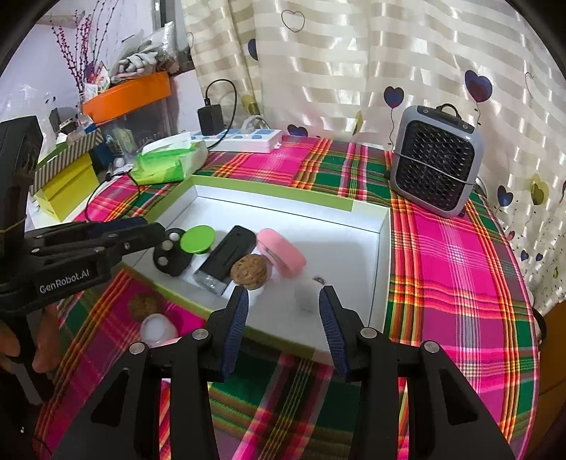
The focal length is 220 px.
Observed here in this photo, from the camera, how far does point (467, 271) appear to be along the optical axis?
0.174 meters

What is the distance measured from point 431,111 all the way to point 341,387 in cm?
29.3

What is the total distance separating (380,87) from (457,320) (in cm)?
37.7

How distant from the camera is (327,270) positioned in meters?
0.188

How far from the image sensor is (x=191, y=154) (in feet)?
1.030

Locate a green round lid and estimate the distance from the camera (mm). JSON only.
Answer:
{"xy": [197, 240], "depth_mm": 182}

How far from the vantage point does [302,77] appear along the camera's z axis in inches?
13.39

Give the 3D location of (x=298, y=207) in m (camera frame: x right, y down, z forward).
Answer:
(0.018, -0.032, 0.234)

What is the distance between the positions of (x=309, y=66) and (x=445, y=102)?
27.4cm

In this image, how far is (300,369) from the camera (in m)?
0.131

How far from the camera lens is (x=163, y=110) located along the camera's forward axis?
0.466m

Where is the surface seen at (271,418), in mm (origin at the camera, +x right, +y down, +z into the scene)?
(-7, 118, 105)

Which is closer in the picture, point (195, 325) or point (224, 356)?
point (224, 356)

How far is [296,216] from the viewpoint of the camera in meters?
0.241

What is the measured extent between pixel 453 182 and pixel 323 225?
175 mm

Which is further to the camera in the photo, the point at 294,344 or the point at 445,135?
the point at 445,135

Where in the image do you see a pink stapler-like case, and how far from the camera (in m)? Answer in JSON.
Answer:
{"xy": [281, 255], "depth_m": 0.177}

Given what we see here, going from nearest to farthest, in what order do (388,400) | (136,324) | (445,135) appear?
(388,400)
(136,324)
(445,135)

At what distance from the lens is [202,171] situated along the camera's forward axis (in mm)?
346

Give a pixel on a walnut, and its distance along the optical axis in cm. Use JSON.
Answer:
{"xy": [248, 271], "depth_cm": 16.4}
